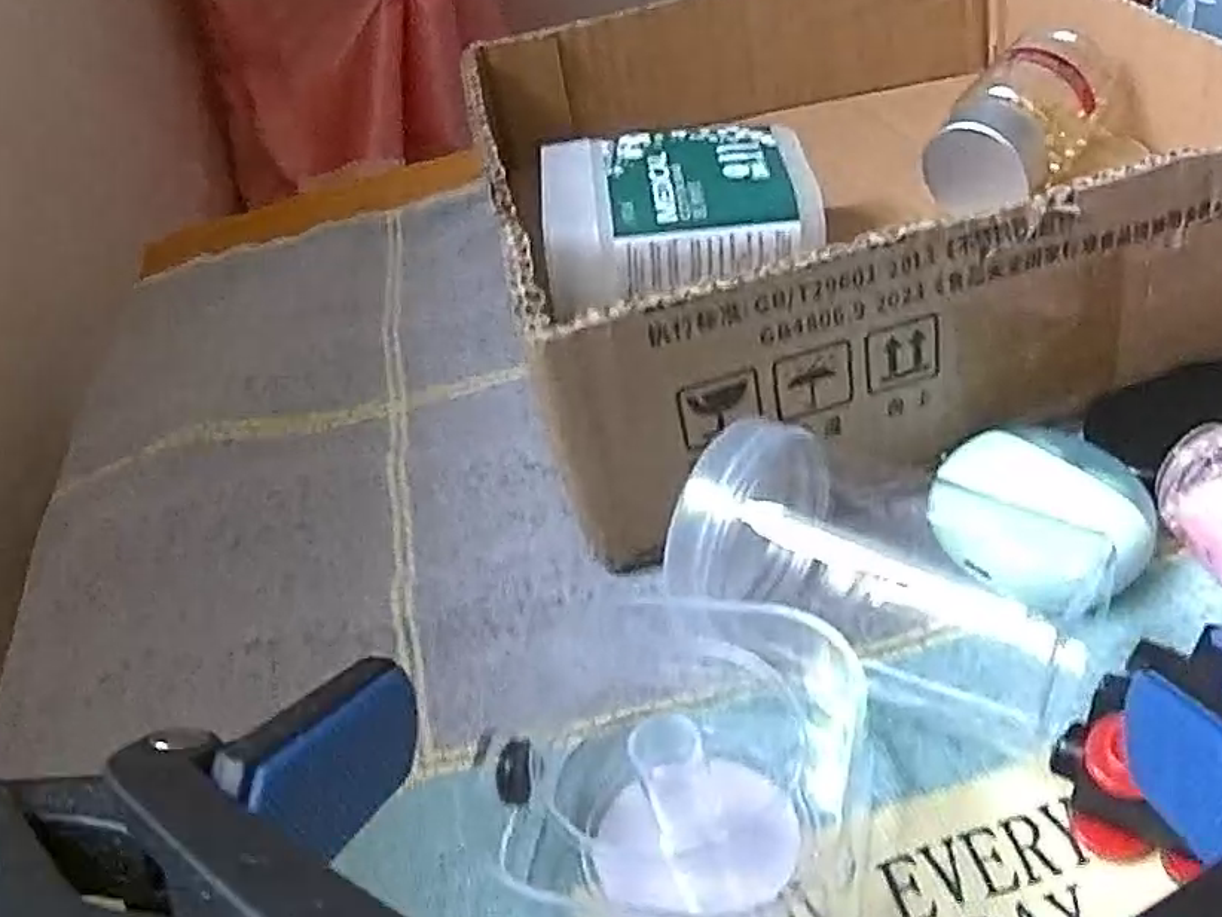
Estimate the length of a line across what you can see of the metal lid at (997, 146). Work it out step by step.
Real size ~ 4.3 cm
Edges: (922, 167), (1046, 134)
Size in the image = sqrt((1046 - 922)**2 + (167 - 134)**2) = 128 px
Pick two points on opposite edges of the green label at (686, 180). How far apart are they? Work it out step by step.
Real size ~ 5.5 cm
Edges: (605, 188), (787, 172)
Size in the image = sqrt((787 - 605)**2 + (188 - 172)**2) = 183 px
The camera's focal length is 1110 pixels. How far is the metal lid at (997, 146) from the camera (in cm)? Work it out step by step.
Depth = focal length * real size / size in the image = 1110 * 4.3 / 128 = 37.3 cm
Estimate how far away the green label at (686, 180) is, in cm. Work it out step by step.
Depth = focal length * real size / size in the image = 1110 * 5.5 / 183 = 33.4 cm
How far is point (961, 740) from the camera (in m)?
0.24
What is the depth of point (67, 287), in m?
0.49
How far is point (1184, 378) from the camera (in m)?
0.31
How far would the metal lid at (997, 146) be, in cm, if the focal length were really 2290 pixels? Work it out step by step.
Depth = focal length * real size / size in the image = 2290 * 4.3 / 128 = 76.9 cm
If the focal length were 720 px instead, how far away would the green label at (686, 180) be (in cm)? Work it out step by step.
Depth = focal length * real size / size in the image = 720 * 5.5 / 183 = 21.6 cm
